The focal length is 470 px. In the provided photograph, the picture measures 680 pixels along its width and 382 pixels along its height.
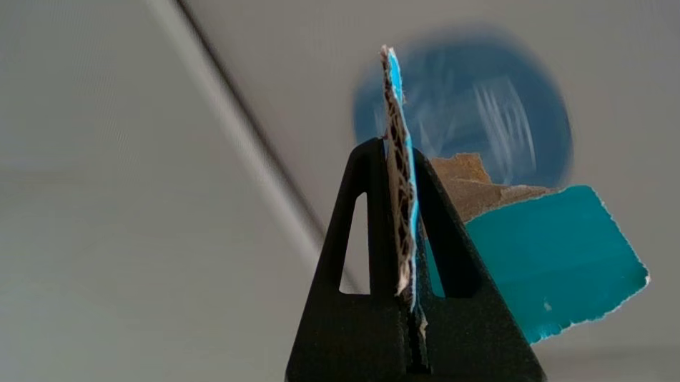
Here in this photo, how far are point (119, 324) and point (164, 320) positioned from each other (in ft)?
0.166

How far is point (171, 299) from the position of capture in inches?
13.42

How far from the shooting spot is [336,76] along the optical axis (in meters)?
0.211

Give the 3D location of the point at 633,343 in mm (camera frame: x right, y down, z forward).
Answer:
(160, 83, 250)

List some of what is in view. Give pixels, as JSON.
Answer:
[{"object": "scrap", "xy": [400, 183]}]

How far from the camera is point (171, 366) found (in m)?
0.400

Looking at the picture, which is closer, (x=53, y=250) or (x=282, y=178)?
(x=282, y=178)

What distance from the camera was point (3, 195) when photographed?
32.0 centimetres

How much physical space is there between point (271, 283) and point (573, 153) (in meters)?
0.193

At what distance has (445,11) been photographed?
178 mm

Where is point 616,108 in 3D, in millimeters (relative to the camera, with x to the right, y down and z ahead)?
(110, -33, 180)

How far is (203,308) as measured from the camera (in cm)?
33.6

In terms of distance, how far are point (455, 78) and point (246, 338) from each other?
24.6 cm

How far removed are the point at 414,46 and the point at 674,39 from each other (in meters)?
0.093

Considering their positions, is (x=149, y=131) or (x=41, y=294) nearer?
(x=149, y=131)

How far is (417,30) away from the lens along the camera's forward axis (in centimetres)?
18.7

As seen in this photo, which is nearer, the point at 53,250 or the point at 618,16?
the point at 618,16

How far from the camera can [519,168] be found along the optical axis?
0.694 feet
